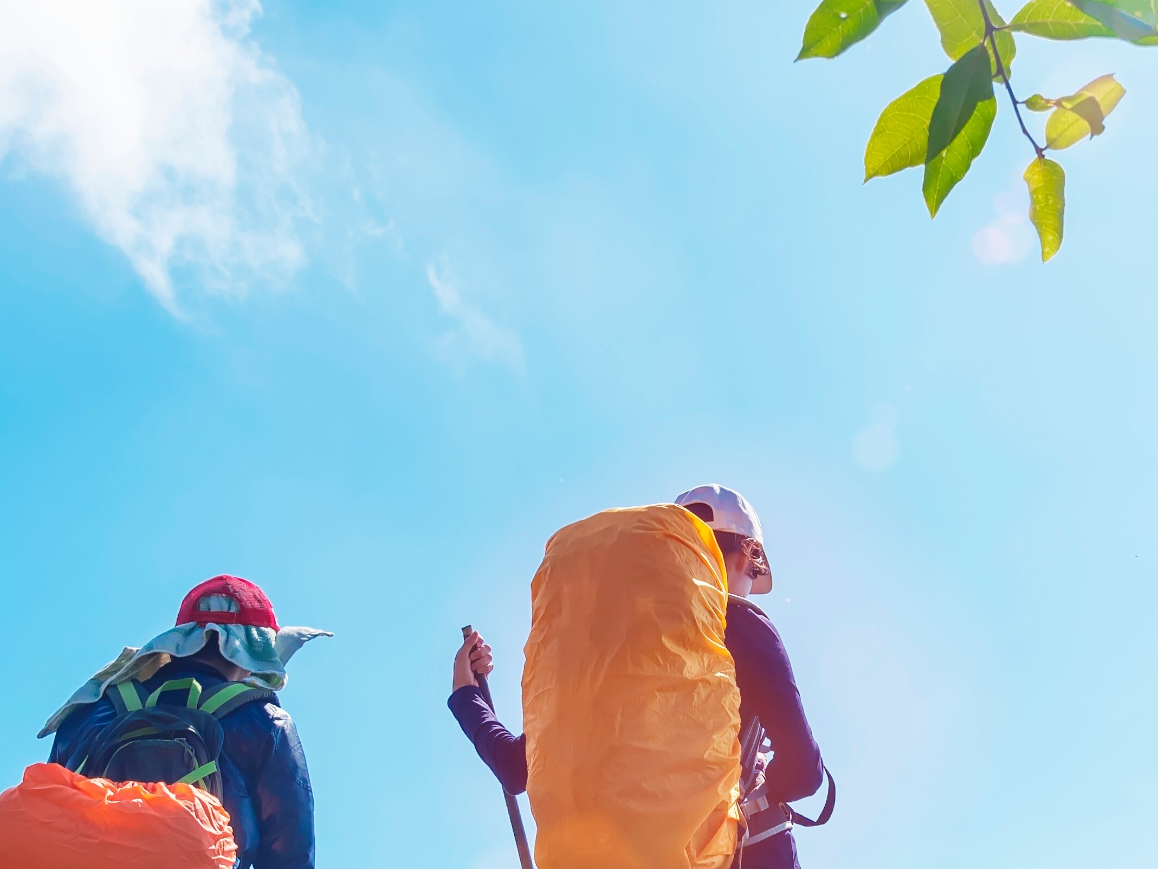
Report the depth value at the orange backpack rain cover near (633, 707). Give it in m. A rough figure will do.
about 3.16 metres
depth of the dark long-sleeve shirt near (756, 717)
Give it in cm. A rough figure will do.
about 352 centimetres
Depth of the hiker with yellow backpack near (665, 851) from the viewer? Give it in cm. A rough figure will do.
about 312 centimetres
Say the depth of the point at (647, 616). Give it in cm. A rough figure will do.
about 318 centimetres
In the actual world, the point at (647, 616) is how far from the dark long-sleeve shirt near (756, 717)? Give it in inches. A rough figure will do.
about 18 inches
